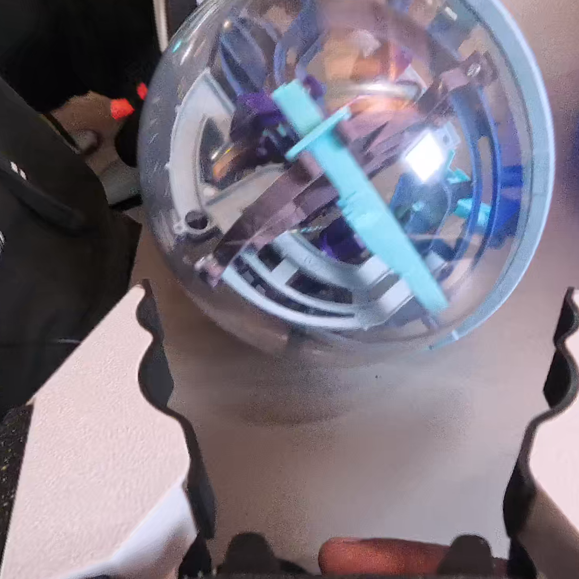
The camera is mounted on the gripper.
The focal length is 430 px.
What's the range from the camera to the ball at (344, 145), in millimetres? Estimated at 124 millimetres.
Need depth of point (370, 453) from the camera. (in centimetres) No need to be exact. Maybe 19 centimetres.
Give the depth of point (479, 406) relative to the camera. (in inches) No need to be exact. Point (479, 406) sits about 7 inches away.
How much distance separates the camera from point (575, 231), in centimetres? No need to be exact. 22 centimetres or so.
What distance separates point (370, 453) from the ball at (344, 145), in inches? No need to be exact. 5 inches
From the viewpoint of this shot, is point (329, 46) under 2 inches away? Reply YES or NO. NO
